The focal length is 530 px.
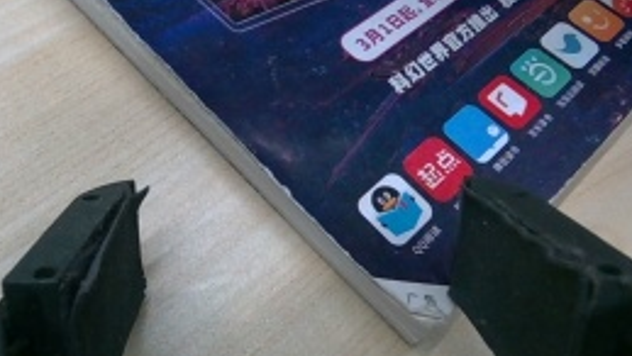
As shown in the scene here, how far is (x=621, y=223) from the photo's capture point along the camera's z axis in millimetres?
136

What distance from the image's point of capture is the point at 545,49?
145mm

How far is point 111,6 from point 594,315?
4.56 inches

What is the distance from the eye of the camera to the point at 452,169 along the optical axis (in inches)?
4.75

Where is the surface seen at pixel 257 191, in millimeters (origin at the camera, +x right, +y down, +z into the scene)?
(-14, 3, 122)

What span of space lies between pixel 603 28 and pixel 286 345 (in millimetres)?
122

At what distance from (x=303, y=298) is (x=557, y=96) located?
0.266ft

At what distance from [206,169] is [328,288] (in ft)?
0.128

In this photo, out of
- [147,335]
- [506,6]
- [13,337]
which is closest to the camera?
[13,337]

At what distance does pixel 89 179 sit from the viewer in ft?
0.377

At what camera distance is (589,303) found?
0.217 feet

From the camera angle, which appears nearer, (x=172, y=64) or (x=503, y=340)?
(x=503, y=340)

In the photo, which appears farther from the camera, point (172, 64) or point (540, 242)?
point (172, 64)

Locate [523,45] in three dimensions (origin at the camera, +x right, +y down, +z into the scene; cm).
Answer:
(5.4, -3.5, 14.5)

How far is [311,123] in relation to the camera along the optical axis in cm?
12.0

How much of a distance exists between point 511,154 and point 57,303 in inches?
4.00

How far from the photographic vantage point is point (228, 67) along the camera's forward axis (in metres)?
0.123

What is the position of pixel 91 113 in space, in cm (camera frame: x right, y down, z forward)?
(-5.4, -1.6, 12.3)

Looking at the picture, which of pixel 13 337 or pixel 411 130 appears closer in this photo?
pixel 13 337

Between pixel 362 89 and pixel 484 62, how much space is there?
35 mm

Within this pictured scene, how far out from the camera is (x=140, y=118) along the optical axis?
12.5 centimetres

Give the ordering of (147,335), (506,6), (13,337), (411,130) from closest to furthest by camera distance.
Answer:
(13,337), (147,335), (411,130), (506,6)

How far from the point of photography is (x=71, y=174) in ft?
0.376
